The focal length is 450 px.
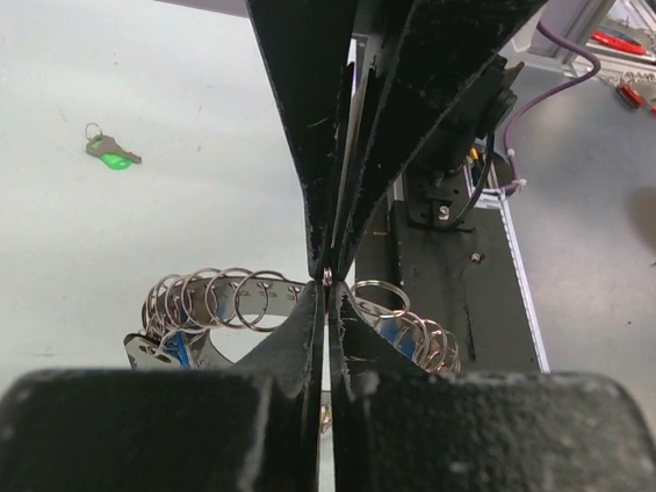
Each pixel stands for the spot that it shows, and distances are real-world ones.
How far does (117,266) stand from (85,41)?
0.33 metres

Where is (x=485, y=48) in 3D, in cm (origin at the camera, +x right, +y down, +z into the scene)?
(2.9, -3.7, 8.3)

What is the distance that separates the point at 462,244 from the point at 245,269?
0.706ft

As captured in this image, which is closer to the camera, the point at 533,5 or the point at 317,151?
the point at 533,5

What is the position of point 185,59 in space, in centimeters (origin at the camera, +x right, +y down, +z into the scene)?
(-17.4, -22.7, 54.6)

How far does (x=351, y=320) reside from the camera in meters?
0.11

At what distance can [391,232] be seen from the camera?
1.489 feet

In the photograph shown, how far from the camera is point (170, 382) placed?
35 mm

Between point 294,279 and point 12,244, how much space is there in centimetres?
23.1

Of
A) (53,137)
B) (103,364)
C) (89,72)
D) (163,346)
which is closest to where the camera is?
(163,346)

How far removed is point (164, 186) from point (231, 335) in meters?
0.17

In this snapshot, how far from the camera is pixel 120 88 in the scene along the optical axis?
496 millimetres

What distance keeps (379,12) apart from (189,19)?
602 millimetres

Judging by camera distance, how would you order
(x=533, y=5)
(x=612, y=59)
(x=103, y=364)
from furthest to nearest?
1. (x=612, y=59)
2. (x=103, y=364)
3. (x=533, y=5)

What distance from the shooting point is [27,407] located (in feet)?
0.11

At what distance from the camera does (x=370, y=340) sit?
9.6 cm

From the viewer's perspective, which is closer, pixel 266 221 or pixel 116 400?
pixel 116 400

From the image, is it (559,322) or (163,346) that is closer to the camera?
(163,346)

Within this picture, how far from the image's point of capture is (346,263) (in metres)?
0.14

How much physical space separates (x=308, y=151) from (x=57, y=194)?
0.38 m

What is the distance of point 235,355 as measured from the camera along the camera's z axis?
1.142 feet

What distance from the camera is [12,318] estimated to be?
1.090 ft

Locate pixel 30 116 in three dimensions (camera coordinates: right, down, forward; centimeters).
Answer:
(-29.7, -12.9, 44.8)
